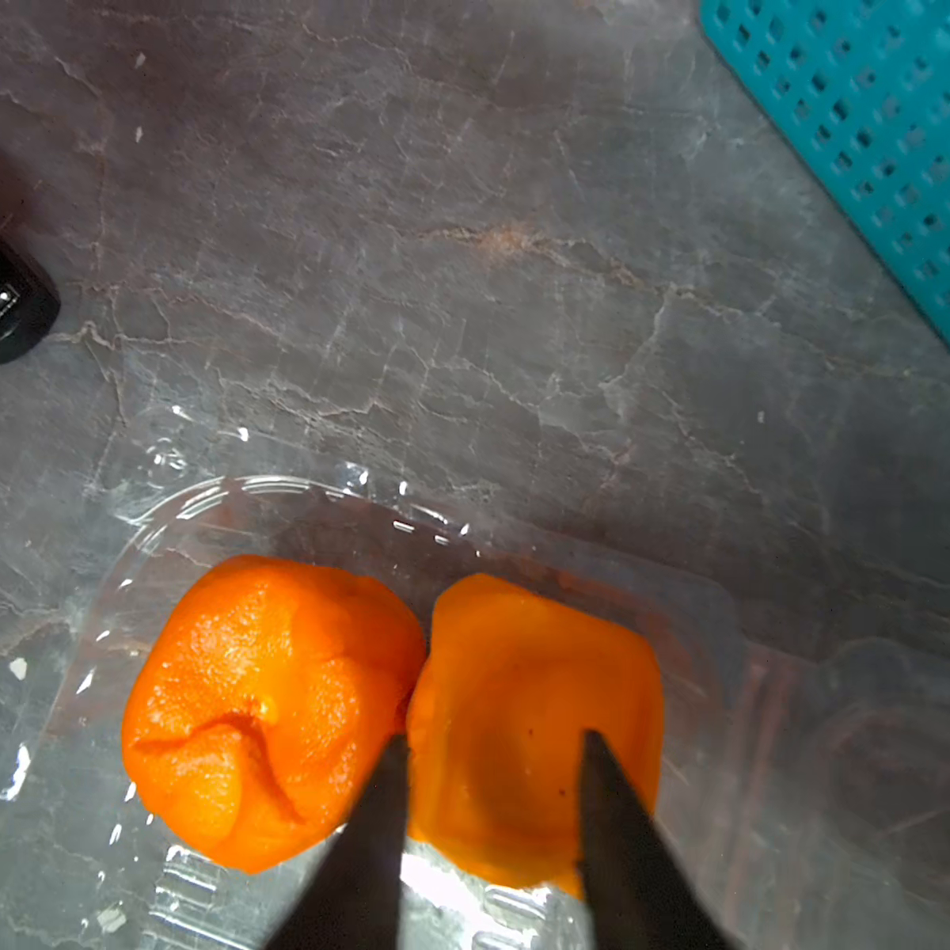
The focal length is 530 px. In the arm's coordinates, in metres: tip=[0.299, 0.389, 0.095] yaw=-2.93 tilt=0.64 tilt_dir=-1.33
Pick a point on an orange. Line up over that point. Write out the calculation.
Orange: pixel (534, 674)
Going straight down, the gripper lands at: (491, 738)
Error right in the picture ≈ 0.010 m
Error up in the picture ≈ 0.011 m
Picture right, in the arm's axes = (cos(yaw), sin(yaw)) = (cos(-2.93), sin(-2.93)) = (-0.978, -0.210)
Picture up, in the arm's axes = (-sin(yaw), cos(yaw)) = (0.210, -0.978)
Move = error right * picture right + error up * picture up = 0.010 * (-0.978, -0.210) + 0.011 * (0.210, -0.978) = (-0.007, -0.013) m
Goal = tip + move = (0.299, 0.389) + (-0.007, -0.013) = (0.292, 0.376) m
Distance to move = sqrt((-0.007)^2 + (-0.013)^2) = 0.015 m
Lined up to begin with (within 0.02 m)? 0.015 < 0.02, so yes
